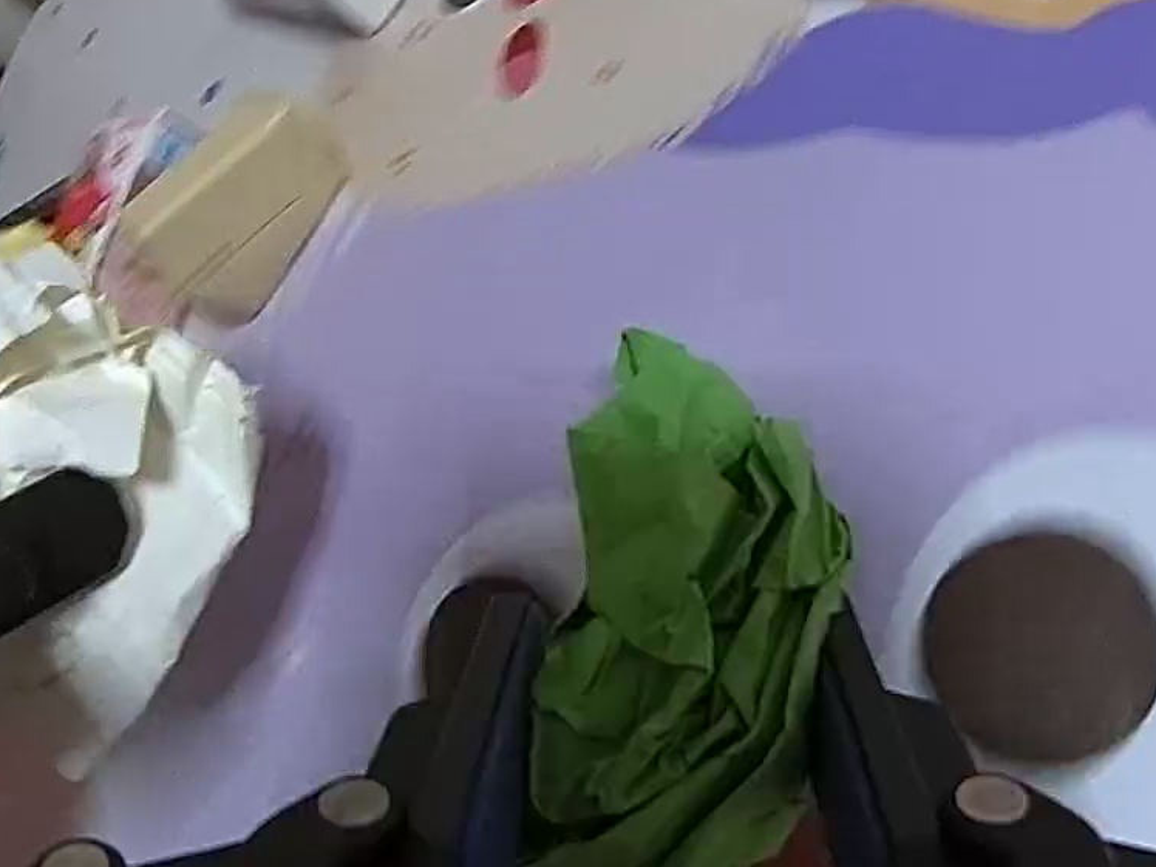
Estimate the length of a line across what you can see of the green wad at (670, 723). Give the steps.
Actual span ≈ 3.0 cm
Edges: (533, 704), (806, 743)
Apparent span = sqrt((806 - 533)^2 + (743 - 704)^2) = 276 px
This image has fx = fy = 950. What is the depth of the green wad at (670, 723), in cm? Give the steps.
Depth = focal length * actual span / apparent span = 950 * 3.0 / 276 = 10.3 cm
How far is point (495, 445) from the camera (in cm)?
19.4
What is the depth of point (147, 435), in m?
0.14
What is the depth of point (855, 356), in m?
0.16
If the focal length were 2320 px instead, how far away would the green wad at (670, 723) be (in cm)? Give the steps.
Depth = focal length * actual span / apparent span = 2320 * 3.0 / 276 = 25.2 cm
